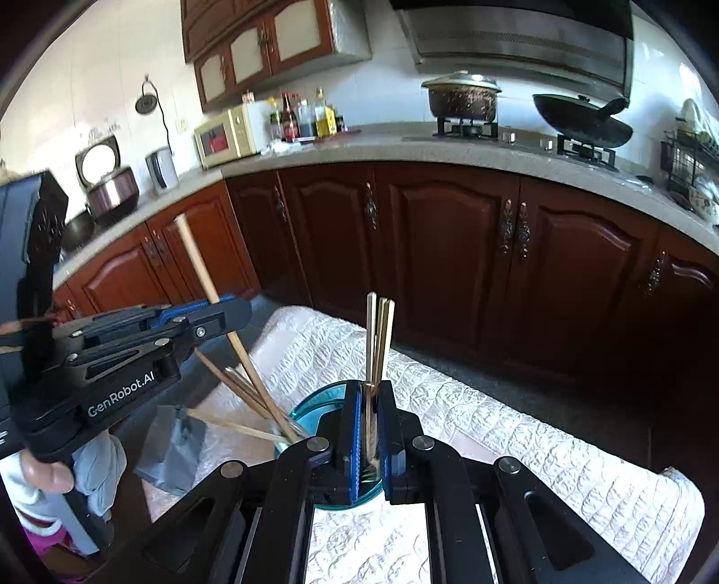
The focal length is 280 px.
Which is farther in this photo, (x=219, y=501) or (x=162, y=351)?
(x=162, y=351)

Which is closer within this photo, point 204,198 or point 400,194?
point 400,194

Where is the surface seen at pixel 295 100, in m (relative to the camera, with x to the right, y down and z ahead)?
(-0.303, -1.002, 0.950)

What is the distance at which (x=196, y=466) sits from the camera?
1.031 feet

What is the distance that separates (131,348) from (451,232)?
2.412 feet

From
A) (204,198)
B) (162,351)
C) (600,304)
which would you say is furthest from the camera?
(204,198)

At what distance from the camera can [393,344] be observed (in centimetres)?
111.9

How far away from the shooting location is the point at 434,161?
571mm

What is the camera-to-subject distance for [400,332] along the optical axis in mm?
1066

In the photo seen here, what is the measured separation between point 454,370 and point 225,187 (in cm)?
124.8

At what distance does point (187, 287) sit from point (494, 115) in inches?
53.47

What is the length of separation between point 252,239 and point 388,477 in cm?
132.1

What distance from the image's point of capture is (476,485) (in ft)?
0.207

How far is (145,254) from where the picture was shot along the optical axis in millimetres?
837

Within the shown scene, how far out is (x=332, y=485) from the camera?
0.065 metres

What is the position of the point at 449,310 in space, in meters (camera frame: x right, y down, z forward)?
(0.282, -0.029, 0.866)

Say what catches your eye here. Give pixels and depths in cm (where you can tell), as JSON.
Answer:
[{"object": "grey plastic bag", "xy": [173, 449], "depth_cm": 28.4}, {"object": "white quilted cloth", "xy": [517, 449], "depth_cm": 25.9}, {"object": "thin fork", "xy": [370, 449], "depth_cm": 11.5}, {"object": "cup", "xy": [315, 413]}]

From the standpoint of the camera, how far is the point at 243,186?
992 mm
